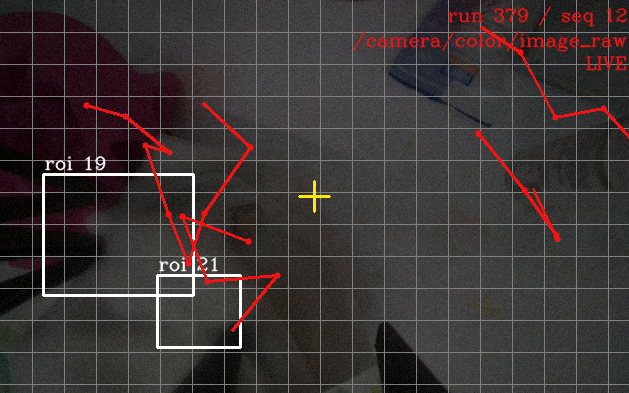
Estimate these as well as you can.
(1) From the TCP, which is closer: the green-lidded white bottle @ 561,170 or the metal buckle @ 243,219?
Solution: The metal buckle
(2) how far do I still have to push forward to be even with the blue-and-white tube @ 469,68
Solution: About 0.138 m
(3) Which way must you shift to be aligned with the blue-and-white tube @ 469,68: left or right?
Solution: Right
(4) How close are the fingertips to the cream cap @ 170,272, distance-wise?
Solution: About 0.062 m
